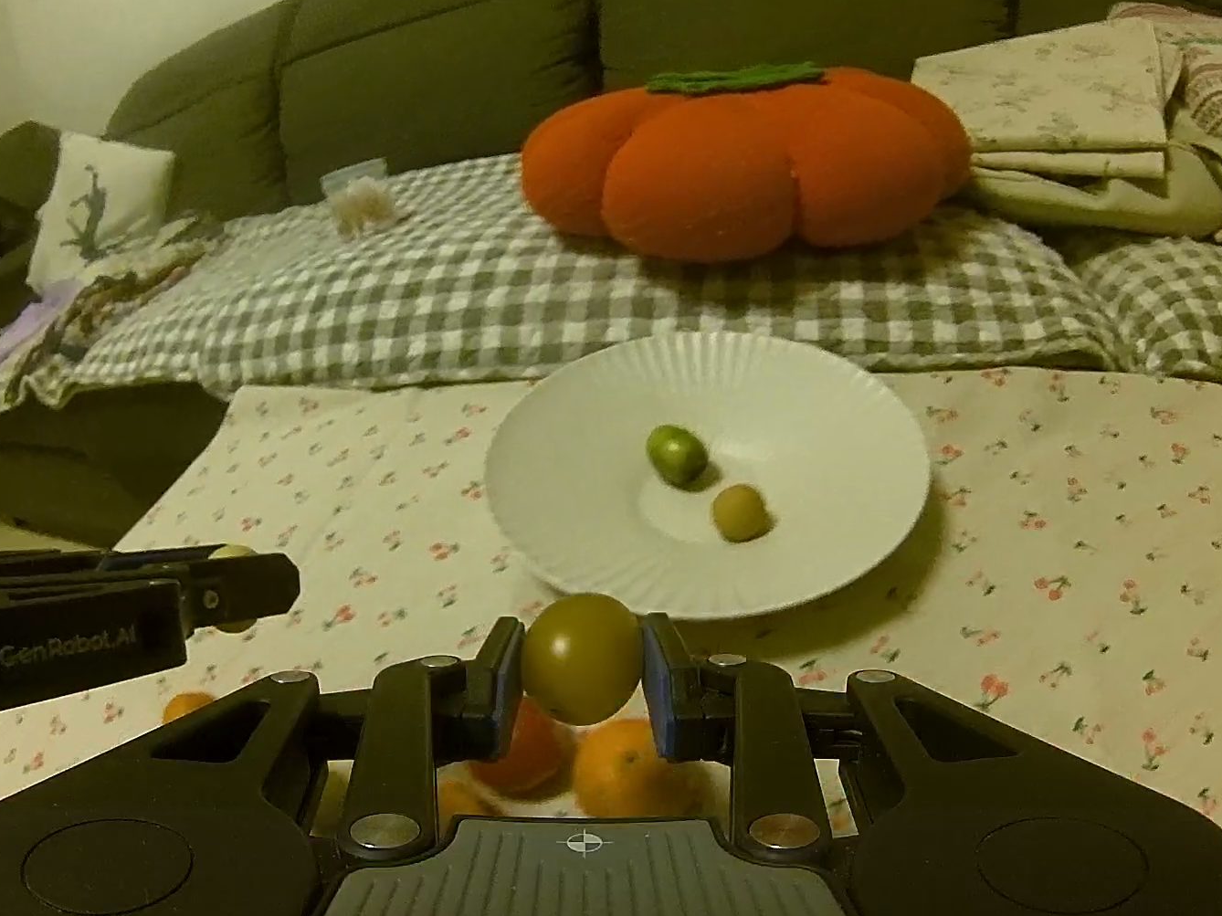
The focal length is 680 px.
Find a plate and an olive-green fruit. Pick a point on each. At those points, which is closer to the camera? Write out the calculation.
Plate: at (586, 550), depth ≈ 29.6 cm
Olive-green fruit: at (582, 668), depth ≈ 12.7 cm
Comparison: 12.7 < 29.6
Closer to the camera: olive-green fruit
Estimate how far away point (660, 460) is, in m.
0.343
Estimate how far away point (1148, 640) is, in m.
0.213
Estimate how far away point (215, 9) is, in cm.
106.1
